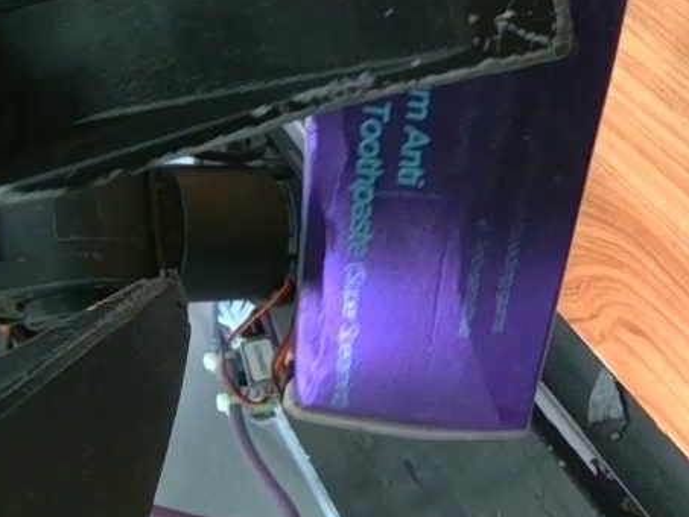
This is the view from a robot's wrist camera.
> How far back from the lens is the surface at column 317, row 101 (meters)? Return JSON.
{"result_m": 0.124}
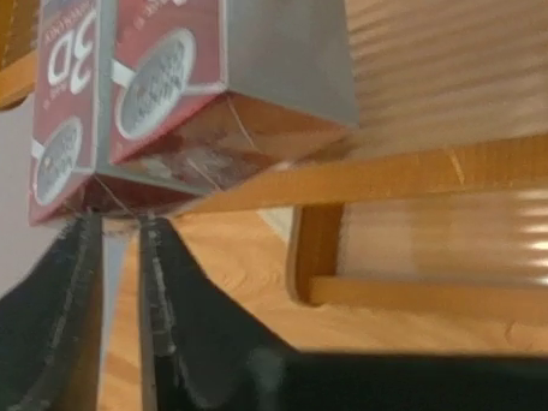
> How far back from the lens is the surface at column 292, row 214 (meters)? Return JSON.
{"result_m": 0.671}
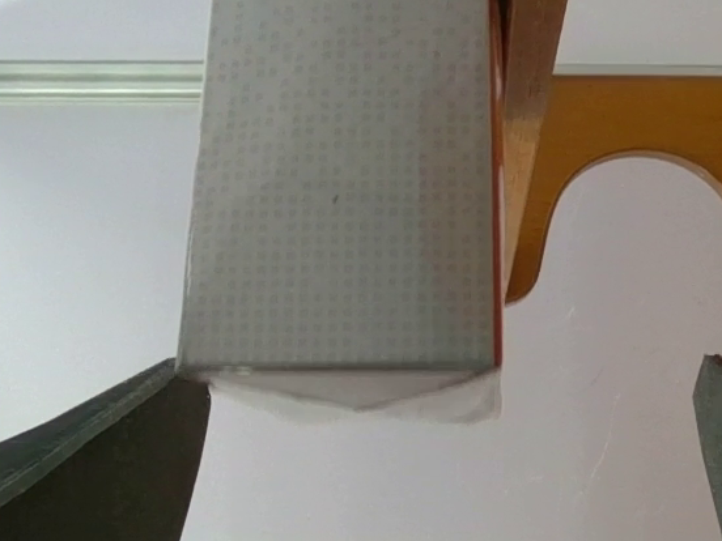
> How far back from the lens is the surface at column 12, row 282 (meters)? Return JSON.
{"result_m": 0.836}
